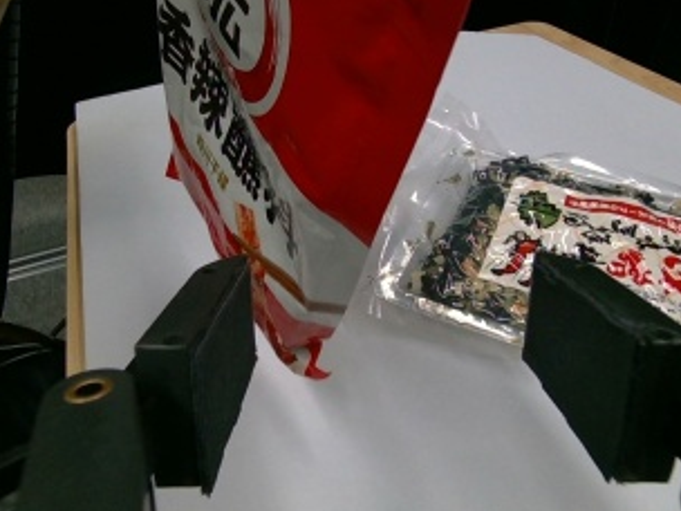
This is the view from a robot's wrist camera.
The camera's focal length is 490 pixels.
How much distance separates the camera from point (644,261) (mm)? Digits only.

268

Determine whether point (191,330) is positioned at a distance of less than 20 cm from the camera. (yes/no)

yes

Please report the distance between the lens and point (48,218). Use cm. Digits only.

145.6

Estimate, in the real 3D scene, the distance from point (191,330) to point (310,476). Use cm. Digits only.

16.2

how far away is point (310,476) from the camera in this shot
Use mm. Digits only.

211

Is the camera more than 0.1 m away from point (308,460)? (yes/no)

yes

